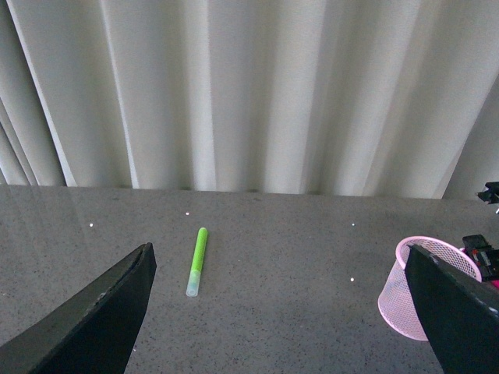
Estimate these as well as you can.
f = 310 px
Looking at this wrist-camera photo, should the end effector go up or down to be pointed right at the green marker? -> down
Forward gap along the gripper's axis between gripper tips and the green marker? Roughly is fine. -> 24 centimeters
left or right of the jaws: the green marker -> left
